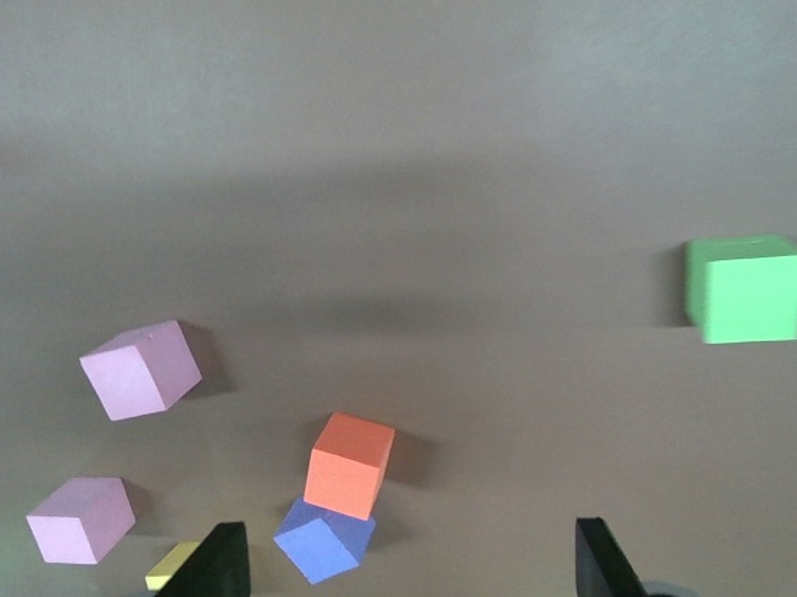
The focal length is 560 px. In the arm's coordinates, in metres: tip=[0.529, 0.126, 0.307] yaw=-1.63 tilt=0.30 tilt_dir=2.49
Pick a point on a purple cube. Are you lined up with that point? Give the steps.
Purple cube: pixel (324, 541)
Spot straight below the gripper: (498, 263)
Error right in the image ≈ -0.148 m
Error up in the image ≈ -0.249 m
Image right, in the arm's axes = (cos(yaw), sin(yaw)) = (cos(-1.63), sin(-1.63)) = (-0.059, -0.998)
Image up, in the arm's axes = (-sin(yaw), cos(yaw)) = (0.998, -0.059)
Move = error right * image right + error up * image up = -0.148 * (-0.059, -0.998) + (-0.249) * (0.998, -0.059) = (-0.240, 0.162) m
New position = tip + move = (0.529, 0.126) + (-0.240, 0.162) = (0.289, 0.288) m
Distance to move = sqrt((-0.240)^2 + 0.162^2) = 0.290 m
Lined up (within 0.02 m)? 0.290 >= 0.02, so no
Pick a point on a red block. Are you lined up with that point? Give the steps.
Red block: pixel (350, 455)
Spot straight below the gripper: (498, 263)
Error right in the image ≈ -0.118 m
Error up in the image ≈ -0.157 m
Image right, in the arm's axes = (cos(yaw), sin(yaw)) = (cos(-1.63), sin(-1.63)) = (-0.059, -0.998)
Image up, in the arm's axes = (-sin(yaw), cos(yaw)) = (0.998, -0.059)
Move = error right * image right + error up * image up = -0.118 * (-0.059, -0.998) + (-0.157) * (0.998, -0.059) = (-0.150, 0.127) m
New position = tip + move = (0.529, 0.126) + (-0.150, 0.127) = (0.379, 0.253) m
Distance to move = sqrt((-0.150)^2 + 0.127^2) = 0.197 m
Lined up (within 0.02 m)? 0.197 >= 0.02, so no
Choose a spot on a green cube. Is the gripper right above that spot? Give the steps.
Green cube: pixel (745, 282)
Spot straight below the gripper: (498, 263)
Error right in the image ≈ 0.171 m
Error up in the image ≈ 0.006 m, ignoring height (the point only appears below the landing spot because of the viewpoint)
Image right, in the arm's axes = (cos(yaw), sin(yaw)) = (cos(-1.63), sin(-1.63)) = (-0.059, -0.998)
Image up, in the arm's axes = (-sin(yaw), cos(yaw)) = (0.998, -0.059)
Move = error right * image right + error up * image up = 0.171 * (-0.059, -0.998) + 0.006 * (0.998, -0.059) = (-0.004, -0.171) m
New position = tip + move = (0.529, 0.126) + (-0.004, -0.171) = (0.525, -0.045) m
Distance to move = sqrt((-0.004)^2 + (-0.171)^2) = 0.171 m
Lined up (within 0.02 m)? 0.171 >= 0.02, so no
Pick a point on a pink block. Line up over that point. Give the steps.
Pink block: pixel (138, 373)
Spot straight below the gripper: (498, 263)
Error right in the image ≈ -0.294 m
Error up in the image ≈ -0.088 m
Image right, in the arm's axes = (cos(yaw), sin(yaw)) = (cos(-1.63), sin(-1.63)) = (-0.059, -0.998)
Image up, in the arm's axes = (-sin(yaw), cos(yaw)) = (0.998, -0.059)
Move = error right * image right + error up * image up = -0.294 * (-0.059, -0.998) + (-0.088) * (0.998, -0.059) = (-0.070, 0.299) m
New position = tip + move = (0.529, 0.126) + (-0.070, 0.299) = (0.459, 0.425) m
Distance to move = sqrt((-0.070)^2 + 0.299^2) = 0.307 m
Lined up before moving (within 0.02 m)? 0.307 >= 0.02, so no
